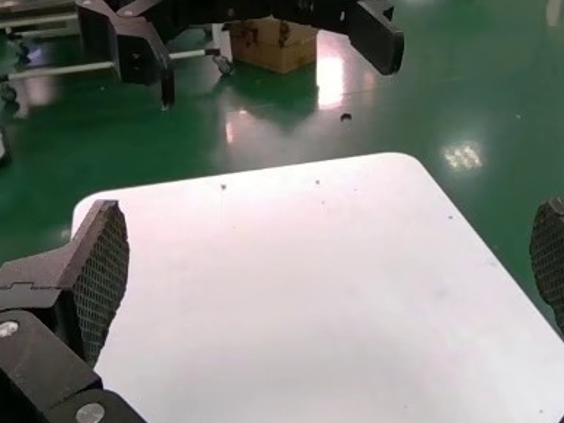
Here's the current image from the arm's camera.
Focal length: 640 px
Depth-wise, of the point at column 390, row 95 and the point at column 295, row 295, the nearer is the point at column 295, row 295.
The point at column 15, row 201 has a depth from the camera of 209.2 cm.
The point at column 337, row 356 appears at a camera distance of 75.0 cm.
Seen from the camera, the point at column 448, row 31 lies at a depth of 317.6 cm.
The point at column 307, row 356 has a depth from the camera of 75.1 cm.
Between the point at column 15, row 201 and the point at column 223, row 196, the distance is 133.2 cm.
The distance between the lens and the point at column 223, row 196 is 101.7 cm.
